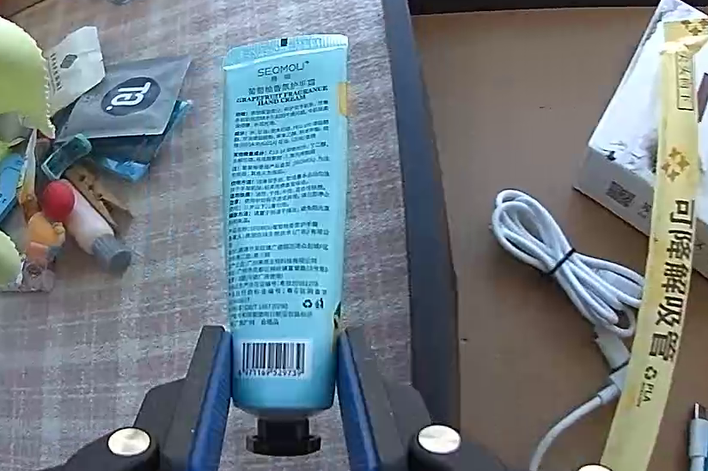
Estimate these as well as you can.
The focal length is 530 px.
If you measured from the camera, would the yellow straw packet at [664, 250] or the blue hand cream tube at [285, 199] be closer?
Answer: blue hand cream tube
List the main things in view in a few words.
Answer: Hand cream tube, gripper, white cable, straw packet, white box, pile of small items
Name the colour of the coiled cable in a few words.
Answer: White
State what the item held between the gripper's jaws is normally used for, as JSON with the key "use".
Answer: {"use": "moisturising the hands"}
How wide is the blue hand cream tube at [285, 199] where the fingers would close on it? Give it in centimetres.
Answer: 2.8
